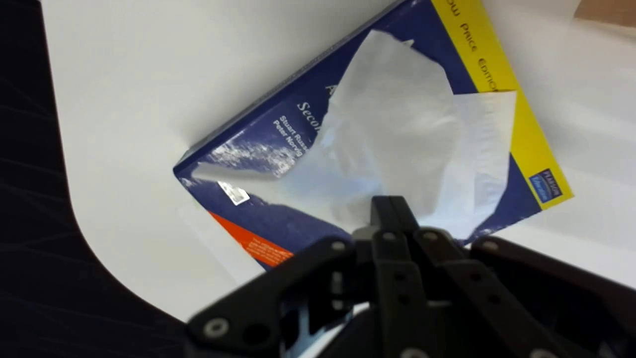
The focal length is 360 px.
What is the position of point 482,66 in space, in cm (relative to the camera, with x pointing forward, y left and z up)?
(22.4, -9.9, 7.0)

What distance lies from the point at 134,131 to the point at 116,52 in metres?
0.062

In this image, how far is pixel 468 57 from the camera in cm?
22.2

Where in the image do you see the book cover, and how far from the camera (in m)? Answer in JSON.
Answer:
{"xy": [303, 230], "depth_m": 0.289}

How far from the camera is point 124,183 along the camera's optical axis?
0.322 metres

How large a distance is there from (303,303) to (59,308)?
1647mm

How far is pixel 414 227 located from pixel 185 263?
0.953 ft

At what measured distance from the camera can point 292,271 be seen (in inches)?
4.22

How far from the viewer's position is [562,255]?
1.151ft

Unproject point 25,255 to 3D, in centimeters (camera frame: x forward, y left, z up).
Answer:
(124.8, 101.1, -25.8)

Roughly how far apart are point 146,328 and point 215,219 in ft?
4.586

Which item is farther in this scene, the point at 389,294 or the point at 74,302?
the point at 74,302

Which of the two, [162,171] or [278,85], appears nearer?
[278,85]

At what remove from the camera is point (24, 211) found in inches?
45.58

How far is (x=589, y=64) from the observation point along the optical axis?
267mm

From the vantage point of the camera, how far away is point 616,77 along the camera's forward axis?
0.271 meters

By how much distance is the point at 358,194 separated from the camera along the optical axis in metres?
0.185

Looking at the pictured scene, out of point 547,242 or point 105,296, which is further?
point 105,296

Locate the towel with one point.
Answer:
(393, 129)
